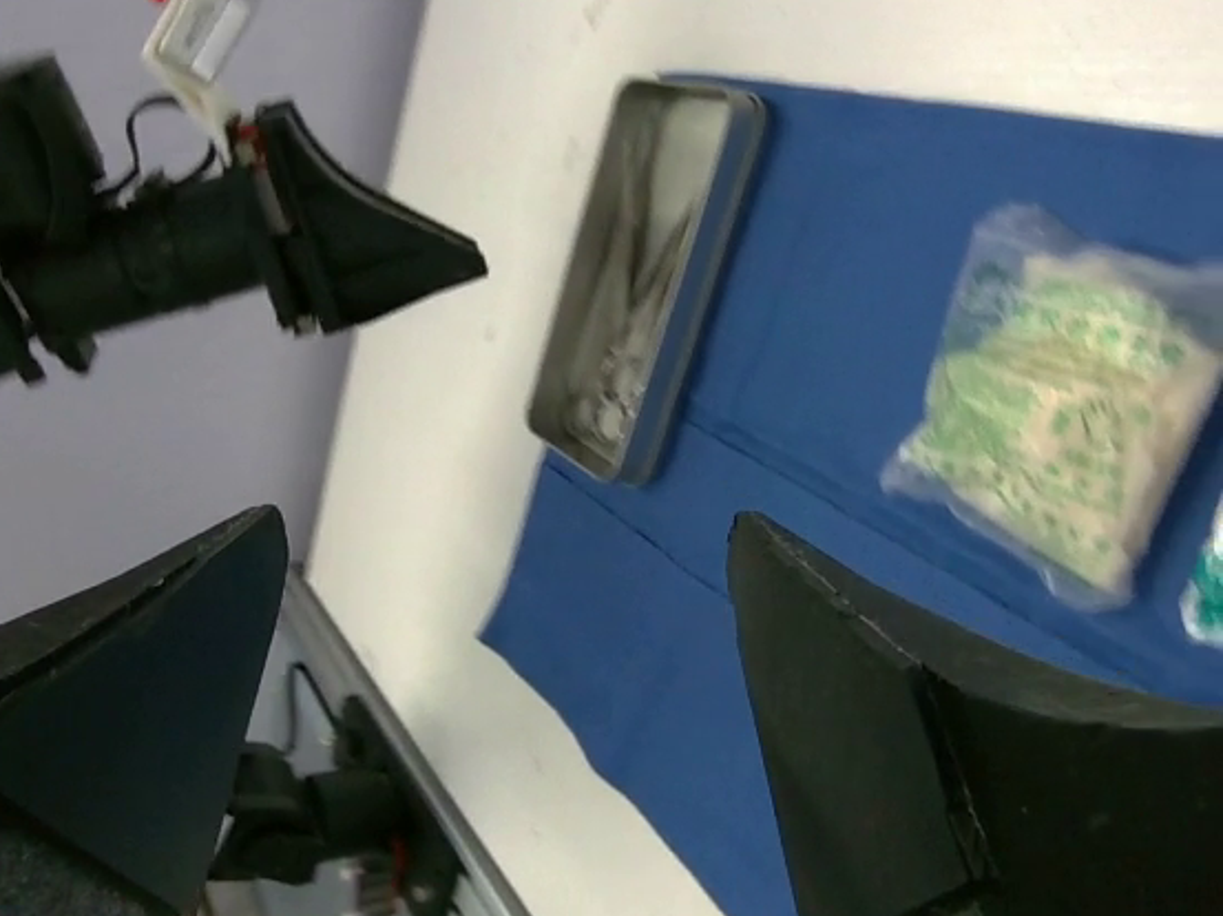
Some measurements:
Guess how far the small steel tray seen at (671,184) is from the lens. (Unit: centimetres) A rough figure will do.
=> The small steel tray seen at (671,184) sits about 46 centimetres away.
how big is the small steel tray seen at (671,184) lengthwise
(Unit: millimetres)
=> around 209 millimetres
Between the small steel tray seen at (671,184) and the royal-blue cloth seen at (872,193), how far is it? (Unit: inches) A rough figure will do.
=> I'd say 5 inches.
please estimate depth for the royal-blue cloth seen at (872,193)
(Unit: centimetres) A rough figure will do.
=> 36 centimetres from the camera.
